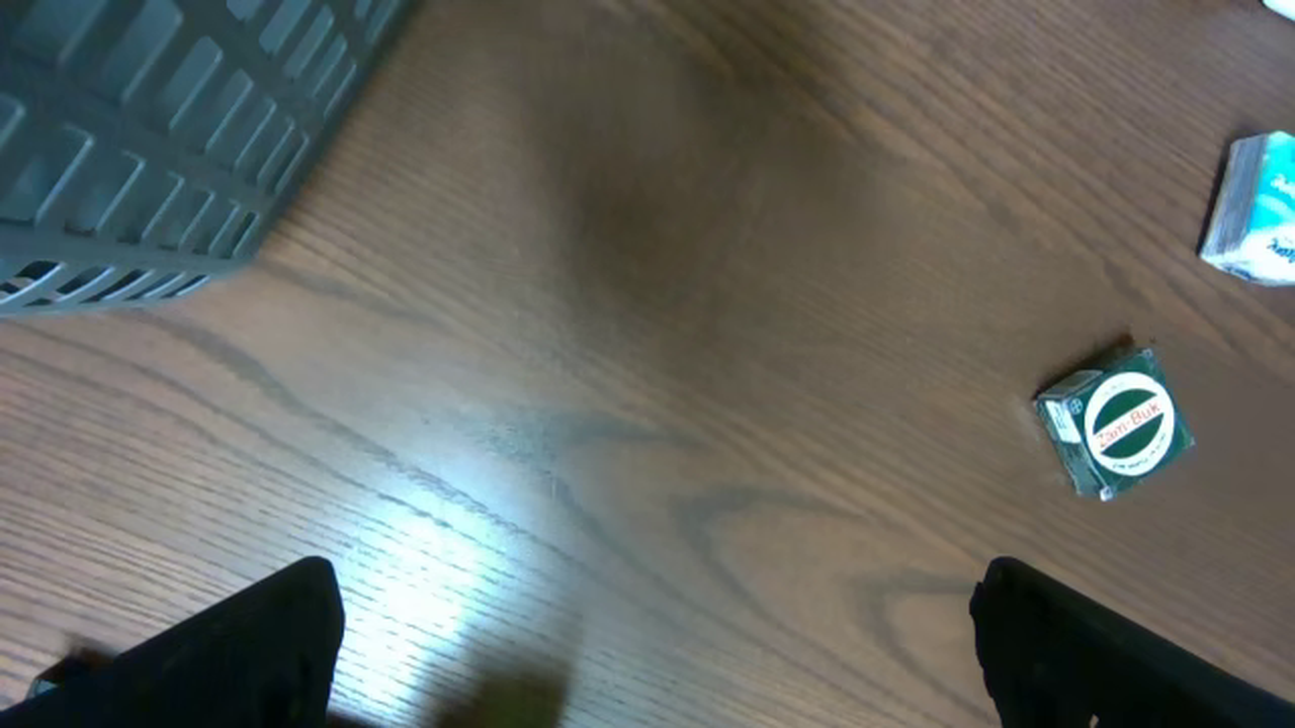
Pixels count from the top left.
Query: Confirm or deny: the green packet at (1107, 411) is wider than 20 cm. Yes or no?
Result: No
Query: Could you estimate how far the teal packet at (1247, 249) is from the camera? Answer in centimetres.
Result: Somewhere near 35.7 cm.
Query: For this image, determine the depth of the green packet at (1107, 411). Answer in centimetres.
Result: Looks like 35.0 cm.
